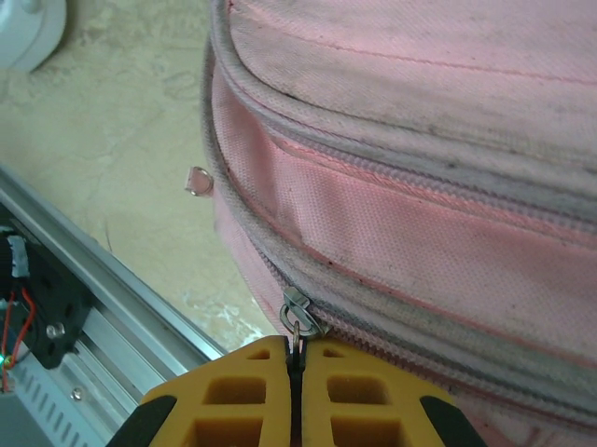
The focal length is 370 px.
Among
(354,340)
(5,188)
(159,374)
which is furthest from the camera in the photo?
(5,188)

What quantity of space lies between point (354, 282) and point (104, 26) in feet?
1.04

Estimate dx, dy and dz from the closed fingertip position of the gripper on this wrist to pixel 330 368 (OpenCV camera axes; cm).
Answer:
(0.5, -0.6, -2.1)

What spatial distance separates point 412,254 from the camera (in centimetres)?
9.8

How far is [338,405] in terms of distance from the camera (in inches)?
2.39

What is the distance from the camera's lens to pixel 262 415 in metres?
0.06

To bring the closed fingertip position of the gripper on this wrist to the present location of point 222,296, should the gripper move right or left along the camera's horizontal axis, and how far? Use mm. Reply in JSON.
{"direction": "left", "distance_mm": 50}

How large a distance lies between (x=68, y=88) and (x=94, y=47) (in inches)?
1.68

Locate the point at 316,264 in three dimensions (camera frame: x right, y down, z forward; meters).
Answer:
(0.005, 0.012, 0.102)

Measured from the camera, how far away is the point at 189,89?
0.25 metres

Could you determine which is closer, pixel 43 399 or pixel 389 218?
pixel 389 218

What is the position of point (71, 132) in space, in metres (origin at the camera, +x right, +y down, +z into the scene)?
(-0.192, -0.075, 0.303)

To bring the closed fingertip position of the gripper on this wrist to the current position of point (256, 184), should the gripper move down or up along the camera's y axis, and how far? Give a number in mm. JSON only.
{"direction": "up", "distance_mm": 48}

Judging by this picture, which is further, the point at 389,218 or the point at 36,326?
the point at 36,326

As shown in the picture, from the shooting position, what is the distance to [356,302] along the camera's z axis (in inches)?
3.70

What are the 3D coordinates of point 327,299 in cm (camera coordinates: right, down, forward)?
(0.7, 2.0, 9.6)

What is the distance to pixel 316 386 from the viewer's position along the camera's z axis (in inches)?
2.62

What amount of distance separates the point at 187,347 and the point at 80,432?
4.84 inches

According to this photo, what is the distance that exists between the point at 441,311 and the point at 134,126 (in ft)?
0.85

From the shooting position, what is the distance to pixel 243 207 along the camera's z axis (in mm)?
118

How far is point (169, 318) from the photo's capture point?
24.8 cm

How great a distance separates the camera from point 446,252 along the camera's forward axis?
0.10 metres

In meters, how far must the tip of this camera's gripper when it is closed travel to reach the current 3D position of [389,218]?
0.04

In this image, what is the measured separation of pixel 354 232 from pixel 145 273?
0.20 metres

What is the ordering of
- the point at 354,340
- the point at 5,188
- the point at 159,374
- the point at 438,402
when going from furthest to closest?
the point at 5,188 → the point at 159,374 → the point at 354,340 → the point at 438,402

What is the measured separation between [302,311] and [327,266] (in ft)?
0.05
